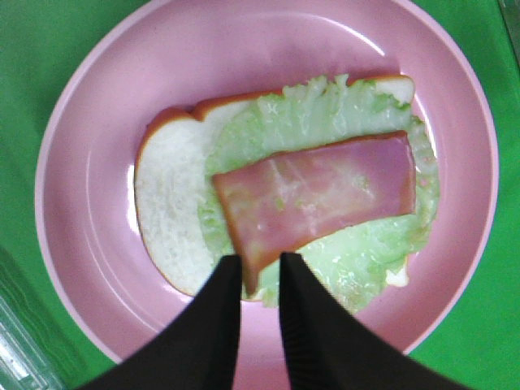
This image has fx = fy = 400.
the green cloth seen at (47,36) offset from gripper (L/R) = left by 9.2 cm
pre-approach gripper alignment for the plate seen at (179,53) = left by 3.3 cm; up by 6.1 cm
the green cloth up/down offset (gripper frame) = up by 6.7 cm
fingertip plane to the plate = 8.2 cm
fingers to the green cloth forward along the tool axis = 8.9 cm
